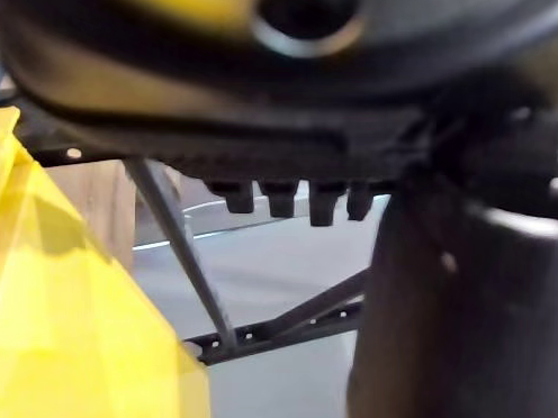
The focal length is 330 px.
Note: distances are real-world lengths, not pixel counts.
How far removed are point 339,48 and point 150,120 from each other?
0.03m

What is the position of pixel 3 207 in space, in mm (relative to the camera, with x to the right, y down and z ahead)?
(-117, 0, 154)

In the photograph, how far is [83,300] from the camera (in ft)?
0.63

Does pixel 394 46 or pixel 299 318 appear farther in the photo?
pixel 299 318

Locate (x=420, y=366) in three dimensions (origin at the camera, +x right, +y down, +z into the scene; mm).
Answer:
(23, 25, 50)

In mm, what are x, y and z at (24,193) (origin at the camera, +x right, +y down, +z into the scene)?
(-116, -6, 165)

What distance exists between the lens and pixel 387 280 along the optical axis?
2.30 inches

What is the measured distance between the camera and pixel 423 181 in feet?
0.18

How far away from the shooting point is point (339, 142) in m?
0.06

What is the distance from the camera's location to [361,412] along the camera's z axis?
0.206ft

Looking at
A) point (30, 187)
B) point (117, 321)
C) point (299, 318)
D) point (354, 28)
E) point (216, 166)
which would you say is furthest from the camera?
point (299, 318)

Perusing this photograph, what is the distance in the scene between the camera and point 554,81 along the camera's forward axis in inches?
1.90

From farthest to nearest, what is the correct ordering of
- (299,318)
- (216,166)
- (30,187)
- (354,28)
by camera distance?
(299,318)
(30,187)
(216,166)
(354,28)

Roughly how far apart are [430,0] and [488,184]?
3.0 centimetres

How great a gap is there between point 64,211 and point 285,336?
0.47 metres

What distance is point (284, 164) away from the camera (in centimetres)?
6.4

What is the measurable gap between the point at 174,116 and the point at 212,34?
13 millimetres

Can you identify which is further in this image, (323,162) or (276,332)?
(276,332)

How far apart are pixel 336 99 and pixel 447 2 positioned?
0.02 meters

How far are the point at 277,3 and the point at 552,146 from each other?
47 millimetres

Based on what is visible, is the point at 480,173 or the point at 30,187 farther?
the point at 30,187

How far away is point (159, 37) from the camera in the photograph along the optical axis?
0.05 meters

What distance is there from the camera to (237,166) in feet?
0.22
